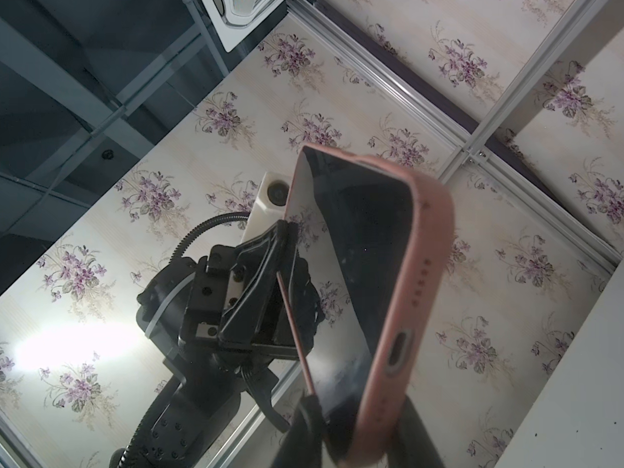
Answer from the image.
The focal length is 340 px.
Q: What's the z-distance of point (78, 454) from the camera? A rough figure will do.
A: 72 centimetres
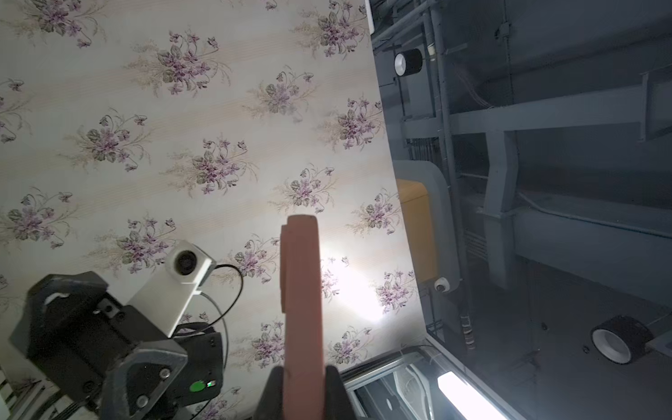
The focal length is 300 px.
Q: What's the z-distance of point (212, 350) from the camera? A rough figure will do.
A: 33 centimetres
